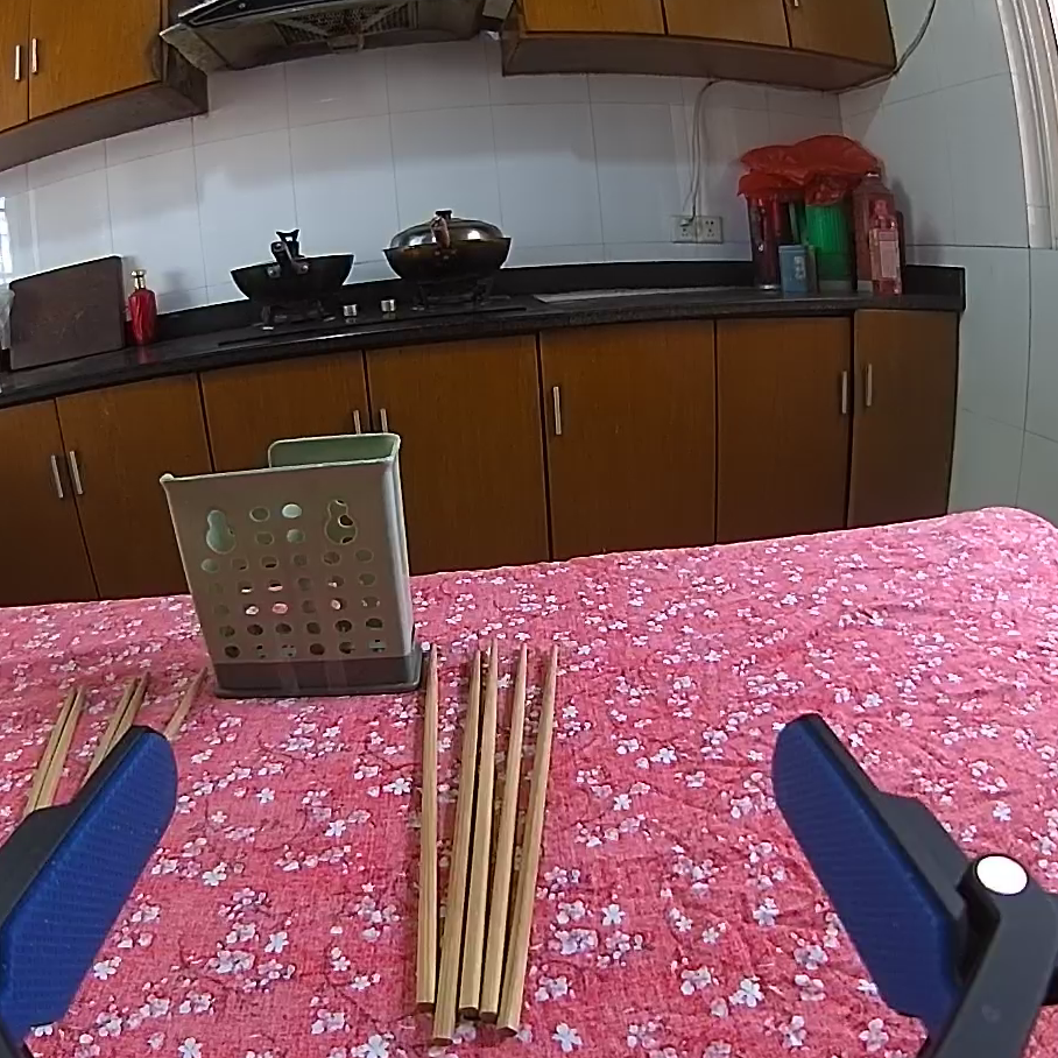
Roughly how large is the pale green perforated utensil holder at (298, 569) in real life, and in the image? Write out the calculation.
Physical span ≈ 15.5 cm
Edges: (277, 441), (305, 696)
Span in pixels = √((305 - 277)² + (696 - 441)²) = 257 px
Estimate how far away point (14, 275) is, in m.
1.884
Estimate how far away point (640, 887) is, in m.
0.256
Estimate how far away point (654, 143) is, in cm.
190.9
